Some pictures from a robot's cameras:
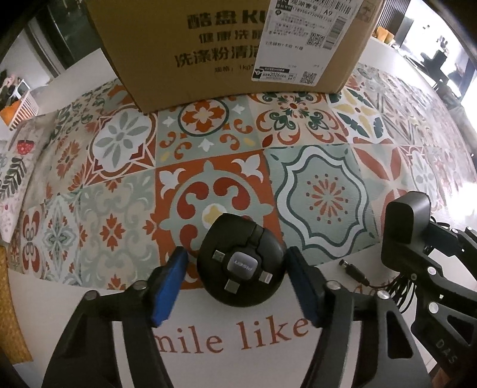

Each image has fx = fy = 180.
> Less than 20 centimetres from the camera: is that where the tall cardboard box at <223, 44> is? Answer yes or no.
yes
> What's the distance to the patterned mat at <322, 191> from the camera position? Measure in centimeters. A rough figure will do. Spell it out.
fourteen centimetres
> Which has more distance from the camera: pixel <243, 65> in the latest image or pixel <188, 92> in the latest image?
pixel <188, 92> in the latest image
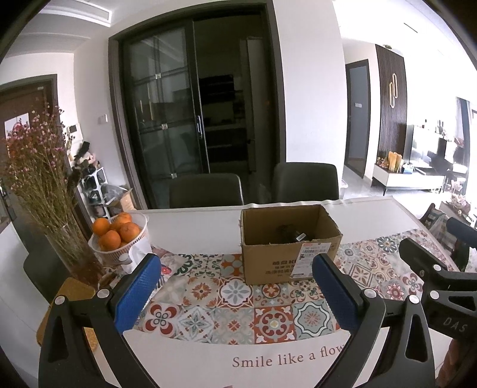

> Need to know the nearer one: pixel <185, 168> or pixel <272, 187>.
pixel <272, 187>
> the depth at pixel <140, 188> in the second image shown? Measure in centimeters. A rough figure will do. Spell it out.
one hundred eighty-two centimetres
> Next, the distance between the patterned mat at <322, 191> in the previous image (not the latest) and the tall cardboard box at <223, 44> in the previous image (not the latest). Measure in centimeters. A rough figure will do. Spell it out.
fourteen centimetres
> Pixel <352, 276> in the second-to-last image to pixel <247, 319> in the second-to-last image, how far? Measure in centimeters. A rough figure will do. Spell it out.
nine centimetres
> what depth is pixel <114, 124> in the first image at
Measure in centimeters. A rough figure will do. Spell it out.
sixteen centimetres
